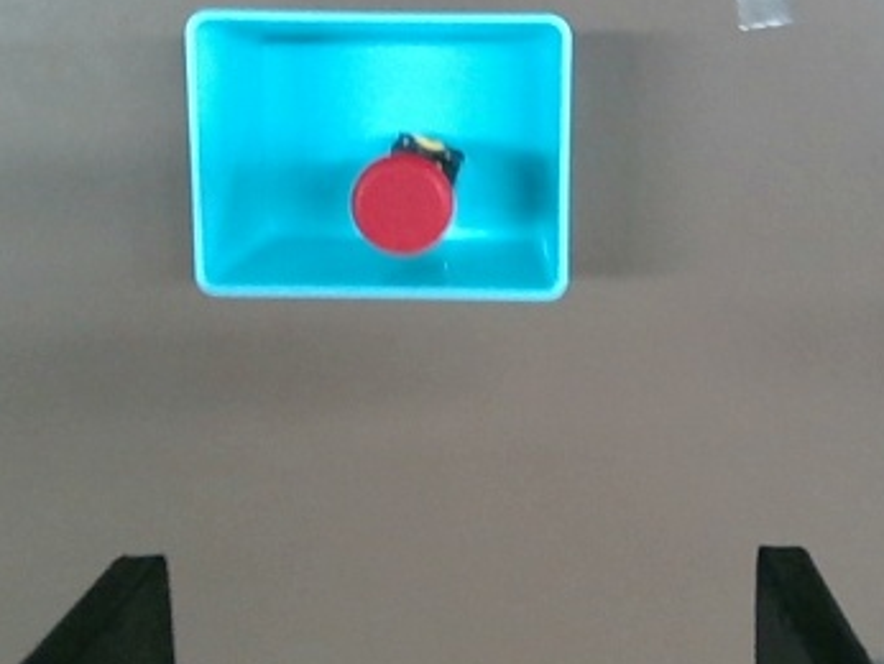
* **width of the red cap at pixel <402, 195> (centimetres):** 4
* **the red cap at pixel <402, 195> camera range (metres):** 0.38
